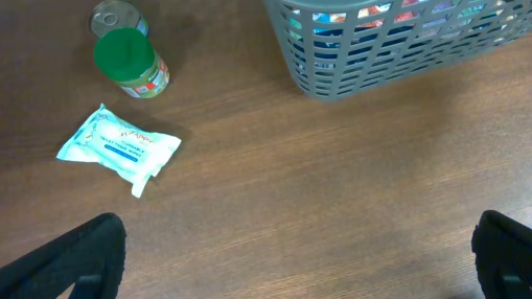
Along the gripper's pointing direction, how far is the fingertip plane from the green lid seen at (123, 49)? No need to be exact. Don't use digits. three hundred thirty-six millimetres
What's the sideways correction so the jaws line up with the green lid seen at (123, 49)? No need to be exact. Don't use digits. two hundred thirty-two millimetres to the left
